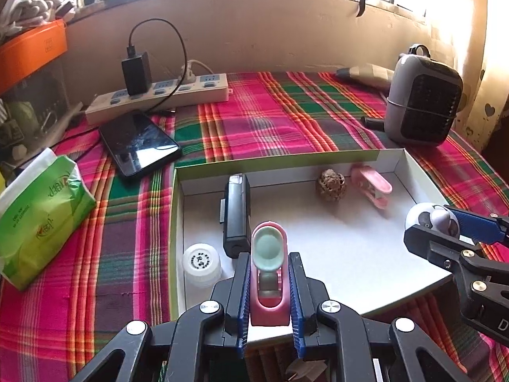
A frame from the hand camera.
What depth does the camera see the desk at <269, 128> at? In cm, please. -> 30.5 centimeters, roughly.
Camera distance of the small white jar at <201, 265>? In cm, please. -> About 15.3 centimeters.
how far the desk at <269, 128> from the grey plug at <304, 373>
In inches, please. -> About 10.7 inches apart.
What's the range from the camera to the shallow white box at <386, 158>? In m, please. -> Estimated at 0.243 meters.
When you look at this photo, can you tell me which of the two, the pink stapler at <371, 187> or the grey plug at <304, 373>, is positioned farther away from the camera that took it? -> It would be the pink stapler.
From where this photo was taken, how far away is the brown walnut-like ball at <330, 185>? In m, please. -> 0.208 meters.
